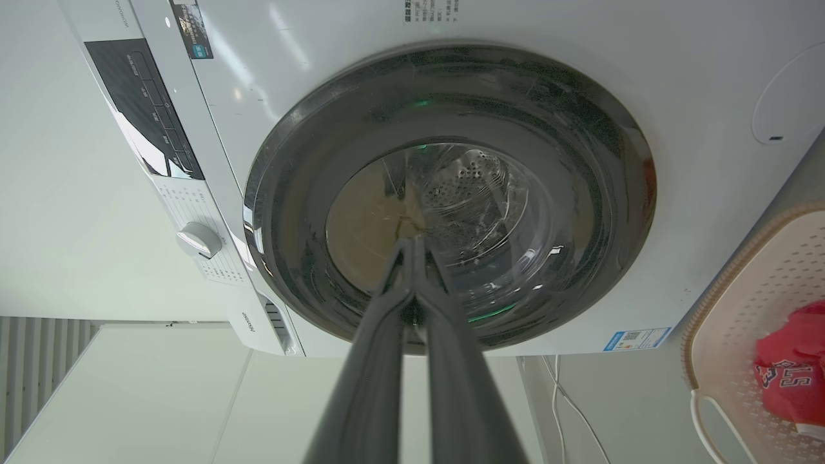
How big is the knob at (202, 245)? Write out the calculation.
True size ≈ 5.8 cm
Endpoints: (184, 226), (213, 256)
Apparent size = √((213 − 184)² + (256 − 226)²) = 42 px
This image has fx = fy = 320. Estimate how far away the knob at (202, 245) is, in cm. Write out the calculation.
Depth = focal length × true size / apparent size = 320 × 5.8 / 42 = 44.2 cm
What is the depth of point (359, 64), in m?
0.300
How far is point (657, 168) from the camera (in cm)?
38.1
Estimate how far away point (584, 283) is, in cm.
44.9
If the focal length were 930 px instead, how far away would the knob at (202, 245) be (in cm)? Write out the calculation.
Depth = focal length × true size / apparent size = 930 × 5.8 / 42 = 128.4 cm
